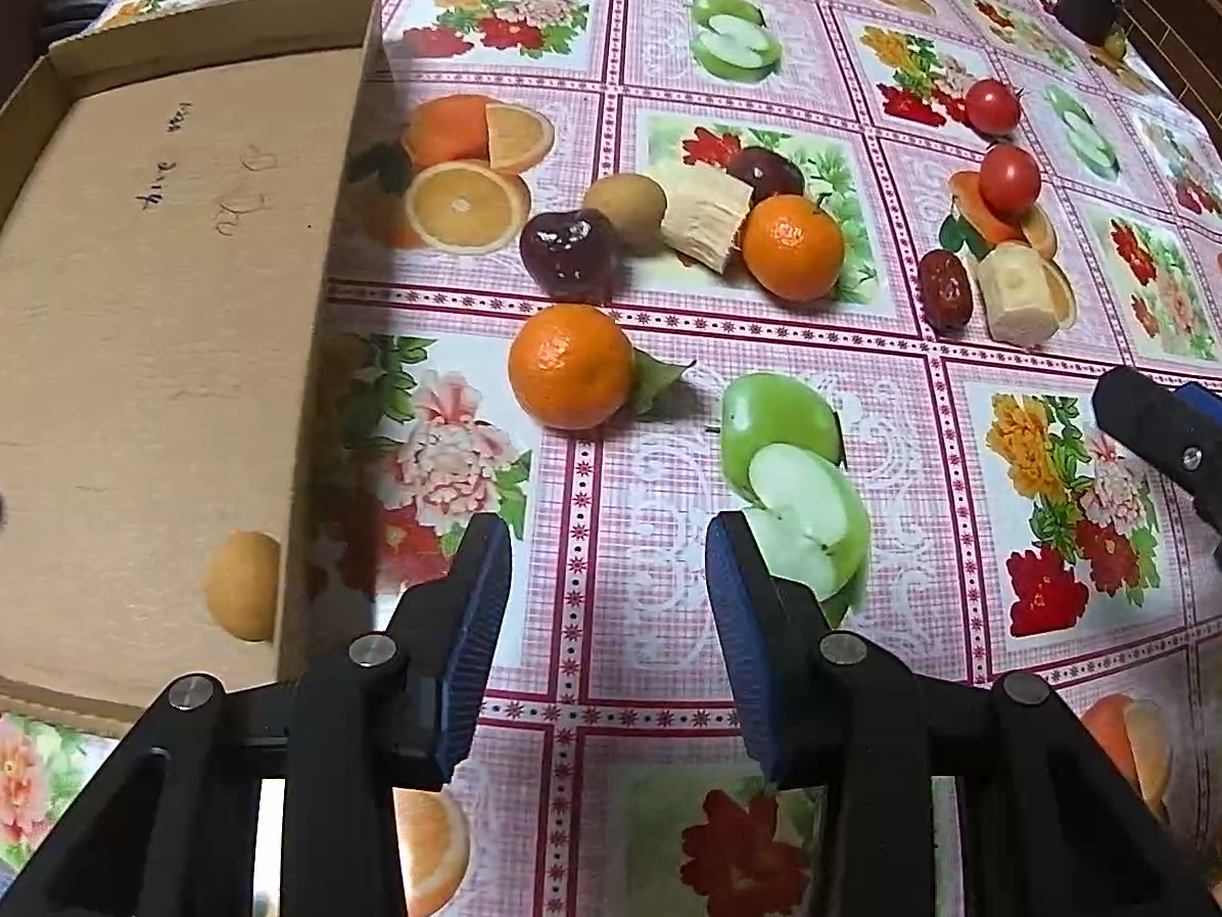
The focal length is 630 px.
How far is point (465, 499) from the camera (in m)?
0.169
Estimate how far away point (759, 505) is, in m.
0.176
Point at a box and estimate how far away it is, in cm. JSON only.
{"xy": [126, 309], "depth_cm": 17.9}
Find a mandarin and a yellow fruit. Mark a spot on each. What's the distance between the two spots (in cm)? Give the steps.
Mandarin: pixel (571, 367), depth ≈ 16.1 cm
Yellow fruit: pixel (241, 584), depth ≈ 12.7 cm
Gap across the image ≈ 9.5 cm
Depth gap = 16.1 - 12.7 = 3.4 cm
Distance = sqrt(gap across the image^2 + depth gap^2) = sqrt(9.5^2 + 3.4^2) = 10.1 cm
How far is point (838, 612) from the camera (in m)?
0.160
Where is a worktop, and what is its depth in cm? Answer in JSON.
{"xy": [596, 534], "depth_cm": 16.8}
